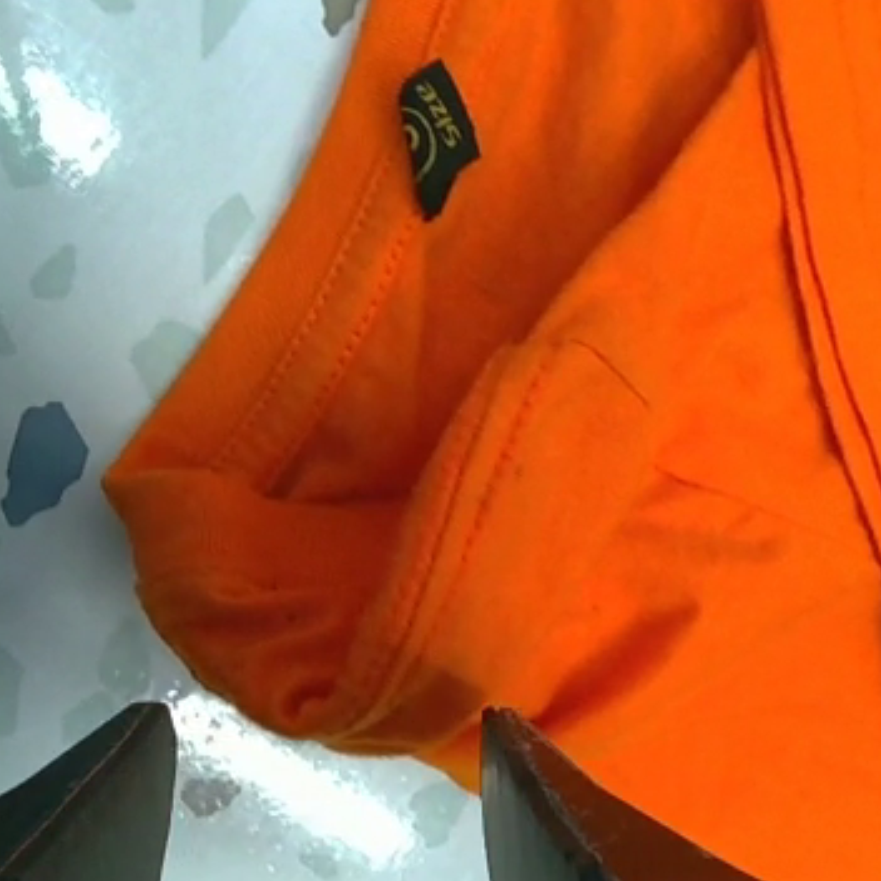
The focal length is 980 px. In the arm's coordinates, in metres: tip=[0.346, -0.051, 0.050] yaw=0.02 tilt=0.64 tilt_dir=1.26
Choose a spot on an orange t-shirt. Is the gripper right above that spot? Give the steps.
Orange t-shirt: at (731, 448)
Spot straight below the gripper: (310, 703)
Gap right in the image ~ 0.087 m
Gap up in the image ~ 0.037 m
Image right, in the arm's axes = (cos(yaw), sin(yaw)) = (cos(0.02), sin(0.02)) = (1.000, 0.020)
Image up, in the arm's axes = (-sin(yaw), cos(yaw)) = (-0.020, 1.000)
Move = gap right * image right + gap up * image up = 0.087 * (1.000, 0.020) + 0.037 * (-0.020, 1.000) = (0.086, 0.039) m
Target = tip + move = (0.346, -0.051) + (0.086, 0.039) = (0.432, -0.012) m
Distance to move = sqrt(0.086**2 + 0.039**2) = 0.094 m
Lined up (within 0.02 m)? 0.094 >= 0.02, so no
